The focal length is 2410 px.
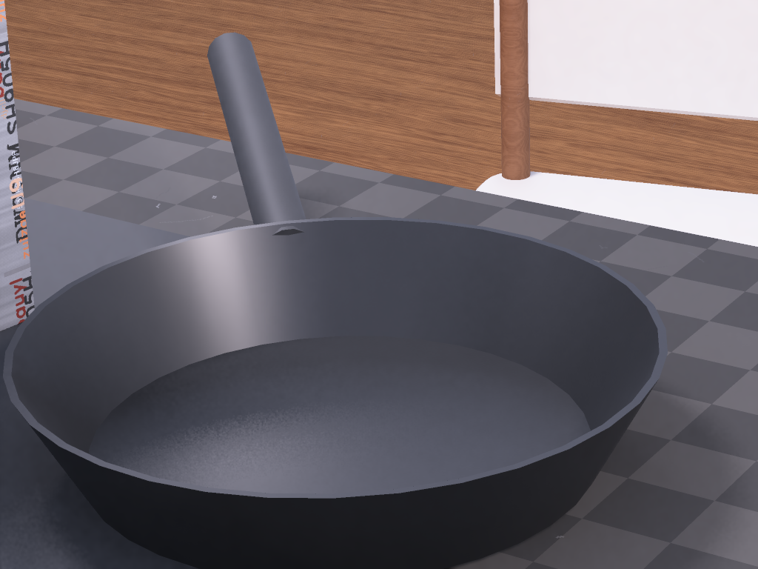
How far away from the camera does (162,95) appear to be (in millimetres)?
4071

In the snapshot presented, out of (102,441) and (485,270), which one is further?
(485,270)

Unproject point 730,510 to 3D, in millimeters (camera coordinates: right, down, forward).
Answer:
(123, 79, 845)

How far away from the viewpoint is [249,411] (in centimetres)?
91.8

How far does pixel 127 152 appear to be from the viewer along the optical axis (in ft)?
3.939

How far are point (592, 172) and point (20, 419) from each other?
2788 millimetres

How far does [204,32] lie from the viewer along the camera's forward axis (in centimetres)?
438.9

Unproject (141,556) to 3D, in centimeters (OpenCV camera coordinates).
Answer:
(-8.2, 9.3, 82.8)

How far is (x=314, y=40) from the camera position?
14.180ft

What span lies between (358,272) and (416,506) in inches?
8.61

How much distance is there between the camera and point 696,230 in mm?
2237

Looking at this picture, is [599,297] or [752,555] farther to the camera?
[599,297]

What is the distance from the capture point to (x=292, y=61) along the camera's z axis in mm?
4213

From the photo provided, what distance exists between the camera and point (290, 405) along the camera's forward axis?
92.2 centimetres

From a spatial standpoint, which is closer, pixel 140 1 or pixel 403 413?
pixel 403 413

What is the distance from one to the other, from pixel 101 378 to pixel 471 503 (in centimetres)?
19.7

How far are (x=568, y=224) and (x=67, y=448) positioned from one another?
0.356 m
